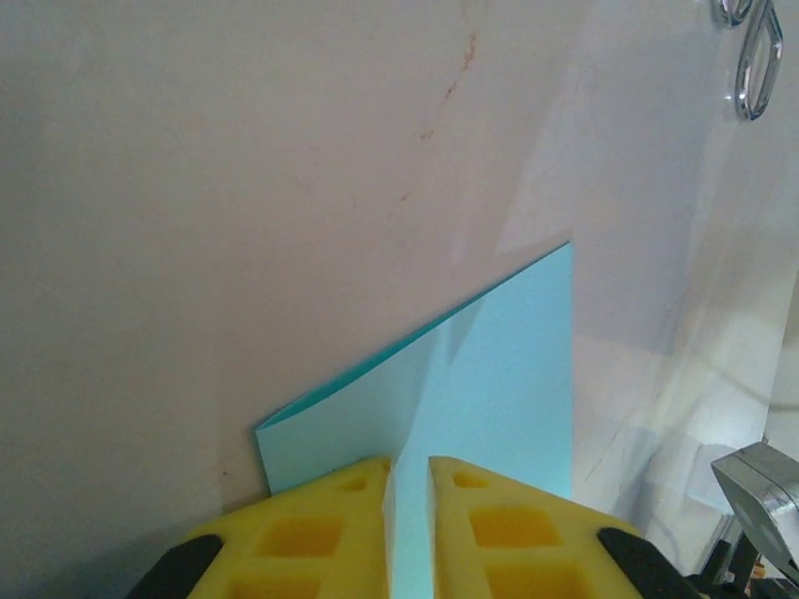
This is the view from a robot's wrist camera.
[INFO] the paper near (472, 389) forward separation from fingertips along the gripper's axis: 1 in.
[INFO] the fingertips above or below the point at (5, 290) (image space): Below.
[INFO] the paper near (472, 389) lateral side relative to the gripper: Right.
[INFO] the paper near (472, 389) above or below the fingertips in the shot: Above.
